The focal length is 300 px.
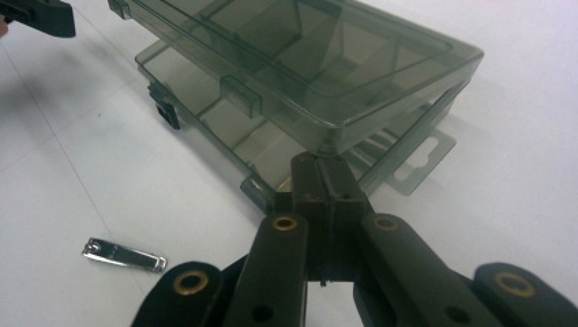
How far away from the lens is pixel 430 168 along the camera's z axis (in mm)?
147

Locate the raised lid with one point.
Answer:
(321, 82)

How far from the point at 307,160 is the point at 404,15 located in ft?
0.73

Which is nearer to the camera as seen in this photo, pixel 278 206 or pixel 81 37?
pixel 278 206

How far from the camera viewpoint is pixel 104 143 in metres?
0.25

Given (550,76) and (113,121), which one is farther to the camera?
(113,121)

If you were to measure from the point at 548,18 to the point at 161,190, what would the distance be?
1.052 feet

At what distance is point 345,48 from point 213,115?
11.4 centimetres

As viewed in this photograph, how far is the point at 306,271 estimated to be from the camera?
64mm

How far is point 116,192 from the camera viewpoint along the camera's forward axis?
8.59 inches

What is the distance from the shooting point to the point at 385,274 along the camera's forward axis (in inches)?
2.32

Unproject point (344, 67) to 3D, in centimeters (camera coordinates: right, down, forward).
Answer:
(4.4, -7.5, 23.1)

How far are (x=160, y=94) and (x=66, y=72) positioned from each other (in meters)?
0.18

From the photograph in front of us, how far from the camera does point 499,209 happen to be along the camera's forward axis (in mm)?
165

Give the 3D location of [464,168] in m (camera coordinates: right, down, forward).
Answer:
(0.107, 0.003, 0.180)

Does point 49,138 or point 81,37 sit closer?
point 49,138

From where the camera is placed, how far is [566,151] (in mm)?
174

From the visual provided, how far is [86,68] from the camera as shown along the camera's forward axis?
0.30 metres
